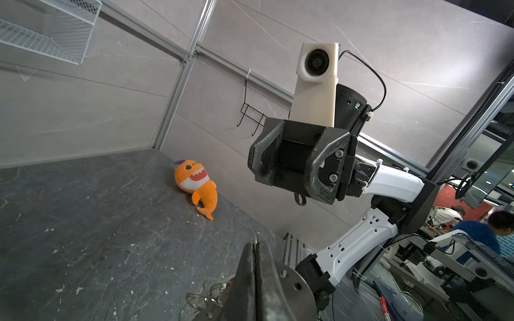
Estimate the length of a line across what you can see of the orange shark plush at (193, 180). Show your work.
True size ≈ 21.5 cm
Endpoints: (178, 160), (215, 207)
Size in pixels = √((215 − 178)² + (207 − 160)²) = 60 px
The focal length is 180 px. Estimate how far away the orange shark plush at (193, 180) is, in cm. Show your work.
Depth = focal length × true size / size in pixels = 180 × 21.5 / 60 = 64.5 cm
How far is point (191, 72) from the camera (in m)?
0.811
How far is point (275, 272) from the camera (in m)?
0.076
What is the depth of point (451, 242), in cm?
63.7
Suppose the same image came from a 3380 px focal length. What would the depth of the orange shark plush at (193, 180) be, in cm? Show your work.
Depth = focal length × true size / size in pixels = 3380 × 21.5 / 60 = 1211.2 cm
